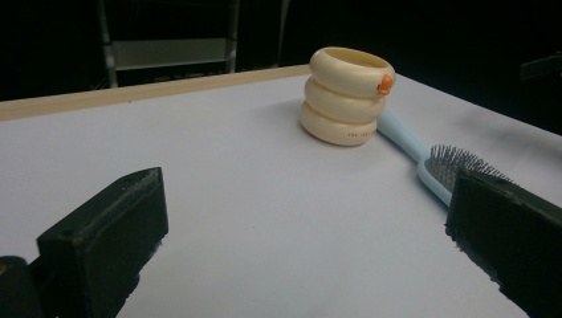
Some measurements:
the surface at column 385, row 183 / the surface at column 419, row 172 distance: 4.1 cm
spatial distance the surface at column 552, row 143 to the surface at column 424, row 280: 47.0 cm
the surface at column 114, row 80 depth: 145.1 cm
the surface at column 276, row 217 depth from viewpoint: 24.2 cm
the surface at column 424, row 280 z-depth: 21.6 cm
